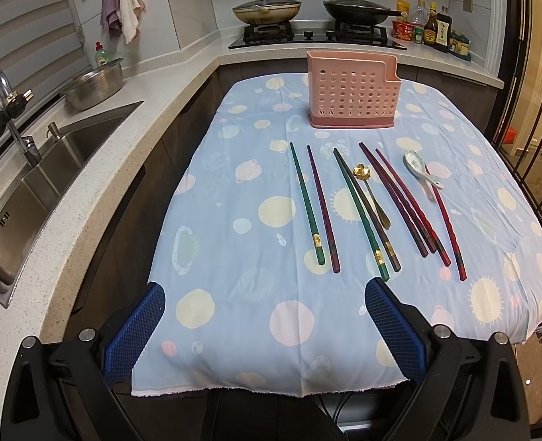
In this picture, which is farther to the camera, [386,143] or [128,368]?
[386,143]

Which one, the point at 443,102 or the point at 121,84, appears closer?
the point at 443,102

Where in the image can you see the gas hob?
[316,34]

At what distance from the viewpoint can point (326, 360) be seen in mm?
209

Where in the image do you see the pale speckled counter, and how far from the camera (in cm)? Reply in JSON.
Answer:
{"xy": [110, 158], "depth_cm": 35.8}

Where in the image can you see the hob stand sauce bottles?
(431,26)

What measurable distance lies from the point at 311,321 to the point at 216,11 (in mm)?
1531

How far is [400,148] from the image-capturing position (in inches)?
15.63

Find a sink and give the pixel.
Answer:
(38,189)

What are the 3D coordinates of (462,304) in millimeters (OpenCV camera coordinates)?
(230, 103, 214)

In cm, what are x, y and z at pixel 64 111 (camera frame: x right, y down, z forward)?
(-80.1, -41.1, 62.5)

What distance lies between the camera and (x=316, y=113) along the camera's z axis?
432 mm

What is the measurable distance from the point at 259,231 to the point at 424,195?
0.256m

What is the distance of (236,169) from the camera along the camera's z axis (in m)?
0.390

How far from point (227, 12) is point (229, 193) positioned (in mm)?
1317

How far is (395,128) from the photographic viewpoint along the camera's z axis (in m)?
0.440

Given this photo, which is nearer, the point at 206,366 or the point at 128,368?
the point at 128,368

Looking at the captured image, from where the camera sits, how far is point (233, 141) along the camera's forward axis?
0.441 m

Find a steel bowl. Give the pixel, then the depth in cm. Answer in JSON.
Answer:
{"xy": [97, 83], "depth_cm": 57.6}

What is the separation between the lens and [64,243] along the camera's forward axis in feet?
0.795

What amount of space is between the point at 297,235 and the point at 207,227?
0.120 m

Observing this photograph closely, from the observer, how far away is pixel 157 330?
9.30 inches
